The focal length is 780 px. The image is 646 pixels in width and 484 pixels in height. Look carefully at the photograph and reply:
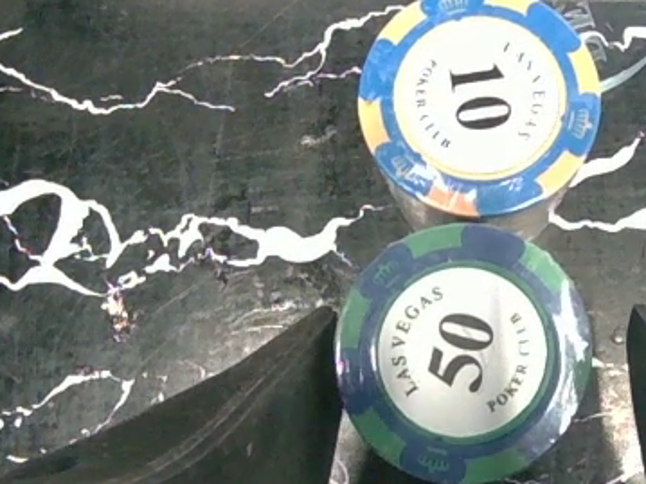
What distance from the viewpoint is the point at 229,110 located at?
0.203 m

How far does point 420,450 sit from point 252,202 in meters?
0.095

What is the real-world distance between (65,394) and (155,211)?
47 millimetres

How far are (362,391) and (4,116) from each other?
0.135 meters

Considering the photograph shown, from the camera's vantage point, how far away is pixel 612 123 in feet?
0.606

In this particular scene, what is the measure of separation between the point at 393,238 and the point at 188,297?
0.166 ft

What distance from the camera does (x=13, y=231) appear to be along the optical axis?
0.208 m

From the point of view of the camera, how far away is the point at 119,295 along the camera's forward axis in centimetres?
20.1

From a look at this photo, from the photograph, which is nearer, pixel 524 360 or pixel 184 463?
pixel 184 463

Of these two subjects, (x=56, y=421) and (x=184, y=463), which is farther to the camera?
(x=56, y=421)

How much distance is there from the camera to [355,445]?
18.5cm

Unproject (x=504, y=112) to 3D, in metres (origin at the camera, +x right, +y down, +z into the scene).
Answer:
(0.029, -0.021, 0.123)

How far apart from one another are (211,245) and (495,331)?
0.318 ft

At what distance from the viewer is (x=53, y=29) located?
0.702 feet

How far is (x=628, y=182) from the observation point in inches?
7.16

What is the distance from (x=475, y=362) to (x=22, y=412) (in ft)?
0.410

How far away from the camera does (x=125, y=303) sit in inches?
7.88

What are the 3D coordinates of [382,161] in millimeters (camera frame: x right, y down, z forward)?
(10, -13, 126)

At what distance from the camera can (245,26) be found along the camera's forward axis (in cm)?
20.5

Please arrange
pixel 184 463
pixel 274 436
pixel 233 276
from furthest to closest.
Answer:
pixel 233 276
pixel 274 436
pixel 184 463

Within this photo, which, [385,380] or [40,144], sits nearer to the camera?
[385,380]

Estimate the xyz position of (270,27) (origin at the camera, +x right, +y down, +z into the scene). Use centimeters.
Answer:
(-1.2, -5.4, 20.4)

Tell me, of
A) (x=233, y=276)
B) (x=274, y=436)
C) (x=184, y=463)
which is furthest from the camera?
(x=233, y=276)
